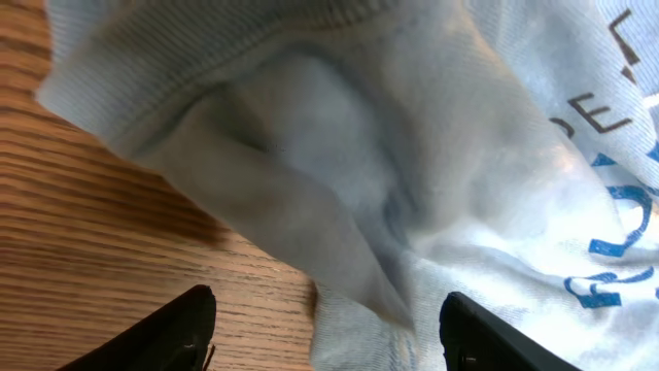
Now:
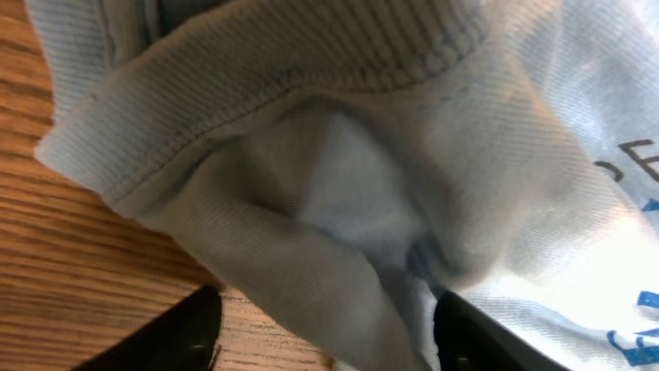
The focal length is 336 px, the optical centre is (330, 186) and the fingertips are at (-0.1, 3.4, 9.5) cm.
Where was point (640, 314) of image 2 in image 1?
[591, 260]
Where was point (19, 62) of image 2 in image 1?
[15, 18]
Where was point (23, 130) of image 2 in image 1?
[18, 85]
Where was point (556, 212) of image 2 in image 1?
[507, 153]
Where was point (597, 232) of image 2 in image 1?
[545, 173]
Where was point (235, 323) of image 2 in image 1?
[223, 274]
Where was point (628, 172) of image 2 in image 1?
[577, 127]
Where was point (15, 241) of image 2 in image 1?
[11, 194]
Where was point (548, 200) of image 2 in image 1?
[498, 139]
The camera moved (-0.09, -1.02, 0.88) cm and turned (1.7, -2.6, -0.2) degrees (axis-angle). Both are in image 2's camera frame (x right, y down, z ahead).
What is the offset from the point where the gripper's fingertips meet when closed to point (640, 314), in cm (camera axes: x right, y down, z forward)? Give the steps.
In image 1: (591, 260)
Lens distortion: small
With the camera's turn undone = (591, 260) rotated by (-1.7, 2.6, 0.2) degrees = (618, 275)
Disparity in y = 275 - 314 = -39 px
Pixels from centre = 275 - 186 = 89 px
Depth = (focal length · move down - pixels from centre · move ahead) / disparity = (336 · (-1.02) - 89 · 0.88) / (-39) = (-342.72 - 78.32) / (-39) = -421.04 / (-39) = 10.8 cm
Right of the camera ≈ 10.1 cm
Down from the camera ≈ 4.2 cm
Offset = (right, down, depth) - fingertips = (10.1, 4.2, 10.8) - (-0.1, 3.4, 9.5) = (10.2, 0.8, 1.3) cm
Would the fingertips close on that exact spot? no
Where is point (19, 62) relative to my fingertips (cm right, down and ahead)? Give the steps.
In image 1: (15, 18)
Lens distortion: small, but the point shifts too little to triangulate reliably
Depth by eye ≈ 7.8 cm
Right of the camera = (x - centre x) · depth / focal length = (19 - 330) · 7.8 / 336 = -7.2 cm
Down from the camera = (y - centre y) · depth / focal length = (62 - 186) · 7.8 / 336 = -2.9 cm
Offset = (right, down, depth) - fingertips = (-7.2, -2.9, 7.8) - (-0.1, 3.4, 9.5) = (-7.1, -6.3, -1.7) cm
Would the fingertips close on that exact spot? no
